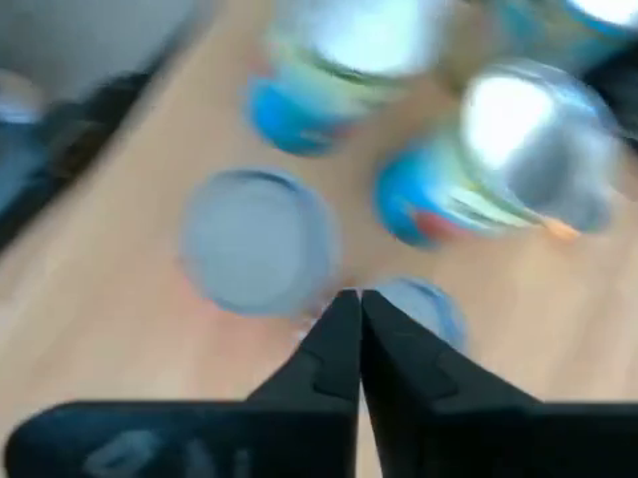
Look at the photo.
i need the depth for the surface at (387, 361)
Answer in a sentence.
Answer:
The camera is separated from the surface at (387, 361) by 7.0 cm.
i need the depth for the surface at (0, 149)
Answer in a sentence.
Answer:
The camera is separated from the surface at (0, 149) by 91.6 cm.
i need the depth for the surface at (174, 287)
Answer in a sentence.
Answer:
The camera is separated from the surface at (174, 287) by 21.6 cm.
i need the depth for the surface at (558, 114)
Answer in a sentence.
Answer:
The camera is separated from the surface at (558, 114) by 17.5 cm.
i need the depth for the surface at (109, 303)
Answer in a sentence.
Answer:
The camera is separated from the surface at (109, 303) by 20.6 cm.
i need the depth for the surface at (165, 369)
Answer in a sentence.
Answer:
The camera is separated from the surface at (165, 369) by 20.9 cm.
